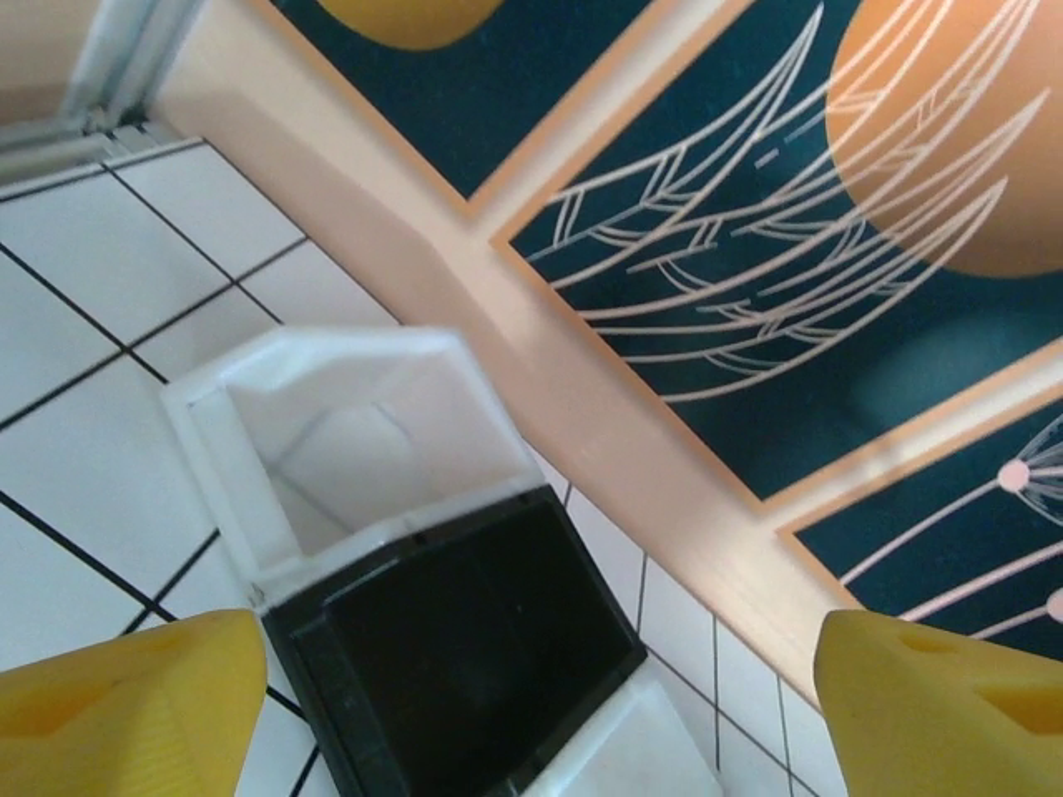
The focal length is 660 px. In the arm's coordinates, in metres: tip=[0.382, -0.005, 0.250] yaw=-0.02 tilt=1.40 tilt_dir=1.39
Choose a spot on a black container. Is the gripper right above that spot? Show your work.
Black container: at (452, 655)
Spot straight below the gripper: below the image
Offset right in the image ≈ 0.140 m
Offset up in the image ≈ 0.136 m
Image right, in the arm's axes = (cos(yaw), sin(yaw)) = (cos(-0.02), sin(-0.02)) = (1.000, -0.020)
Image up, in the arm's axes = (-sin(yaw), cos(yaw)) = (0.020, 1.000)
Move = offset right × image right + offset up × image up = 0.140 × (1.000, -0.020) + 0.136 × (0.020, 1.000) = (0.143, 0.133) m
Target = tip + move = (0.382, -0.005) + (0.143, 0.133) = (0.525, 0.128) m
Distance to move = √(0.143² + 0.133²) = 0.195 m
Lined up (within 0.02 m)? 0.195 ≥ 0.02, so no
